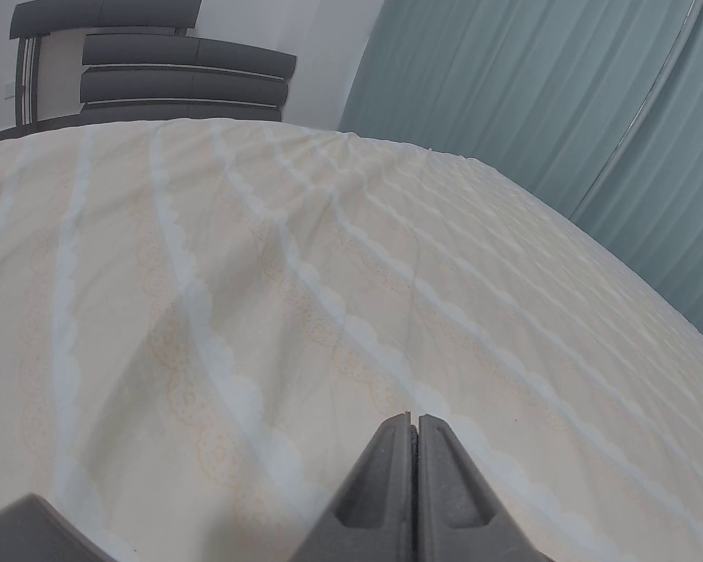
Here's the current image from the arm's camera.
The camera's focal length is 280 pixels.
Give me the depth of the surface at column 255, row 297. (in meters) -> 0.159
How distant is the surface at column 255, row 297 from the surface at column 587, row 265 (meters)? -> 0.591
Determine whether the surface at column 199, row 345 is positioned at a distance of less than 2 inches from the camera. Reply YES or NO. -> NO
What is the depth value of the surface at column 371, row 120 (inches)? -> 68.7
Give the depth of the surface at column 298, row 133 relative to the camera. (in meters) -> 0.404
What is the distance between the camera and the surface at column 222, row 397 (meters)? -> 0.112
